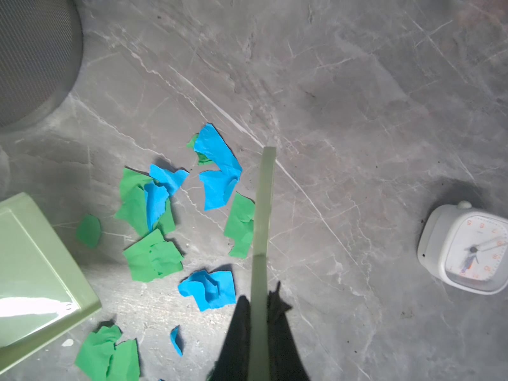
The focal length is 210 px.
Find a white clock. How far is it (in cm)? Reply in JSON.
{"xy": [471, 242], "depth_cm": 25.8}
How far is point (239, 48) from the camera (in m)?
0.279
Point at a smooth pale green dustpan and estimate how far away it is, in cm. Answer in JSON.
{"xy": [13, 291], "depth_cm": 19.5}
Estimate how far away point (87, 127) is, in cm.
26.6
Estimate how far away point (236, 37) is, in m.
0.279
